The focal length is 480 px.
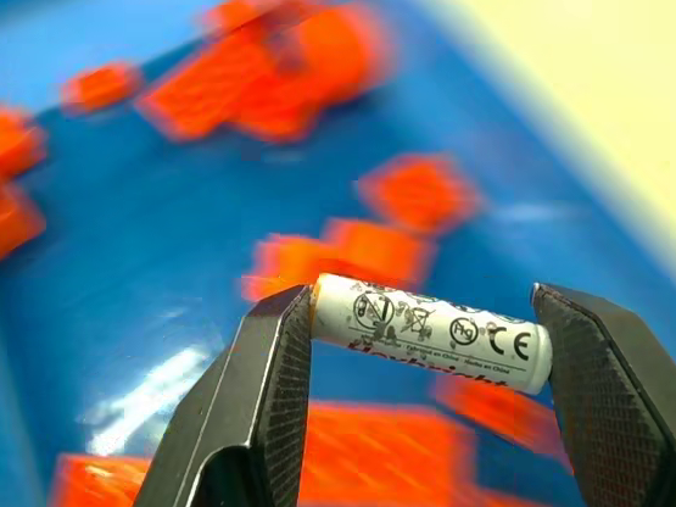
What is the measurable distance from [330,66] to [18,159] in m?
0.149

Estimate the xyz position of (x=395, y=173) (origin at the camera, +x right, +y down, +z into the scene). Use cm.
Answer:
(2.4, -3.3, 19.9)

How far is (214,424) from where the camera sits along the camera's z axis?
63 mm

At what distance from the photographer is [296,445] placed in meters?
0.076

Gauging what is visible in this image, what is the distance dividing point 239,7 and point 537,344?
226 mm

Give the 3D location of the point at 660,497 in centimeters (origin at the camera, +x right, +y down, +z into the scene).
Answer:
(4.0, 3.1, 5.8)

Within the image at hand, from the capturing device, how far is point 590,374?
74mm

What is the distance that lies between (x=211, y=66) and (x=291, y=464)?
207mm

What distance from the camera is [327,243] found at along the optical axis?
0.194 meters

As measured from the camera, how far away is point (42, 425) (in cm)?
17.0

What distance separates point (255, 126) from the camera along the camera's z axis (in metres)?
0.222

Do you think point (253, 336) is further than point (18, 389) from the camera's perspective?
No

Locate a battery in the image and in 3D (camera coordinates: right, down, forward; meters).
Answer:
(431, 332), at (0.018, 0.015, 0.093)

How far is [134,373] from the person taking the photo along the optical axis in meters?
0.181

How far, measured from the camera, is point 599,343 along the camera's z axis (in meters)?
0.071

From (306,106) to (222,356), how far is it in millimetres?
170

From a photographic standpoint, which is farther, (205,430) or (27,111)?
(27,111)

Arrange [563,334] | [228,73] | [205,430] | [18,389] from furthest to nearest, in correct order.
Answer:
[228,73] → [18,389] → [563,334] → [205,430]
